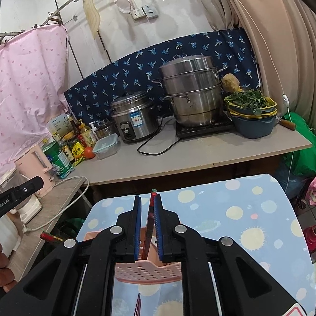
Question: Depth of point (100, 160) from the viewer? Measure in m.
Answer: 0.802 metres.

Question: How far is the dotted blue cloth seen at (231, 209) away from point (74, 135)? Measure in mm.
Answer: 1003 millimetres.

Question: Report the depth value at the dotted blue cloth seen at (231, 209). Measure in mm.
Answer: 357 millimetres.

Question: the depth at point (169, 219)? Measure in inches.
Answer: 3.5 inches.

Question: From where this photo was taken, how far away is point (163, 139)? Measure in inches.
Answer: 30.8 inches.

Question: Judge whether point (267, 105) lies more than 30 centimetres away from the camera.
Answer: Yes.

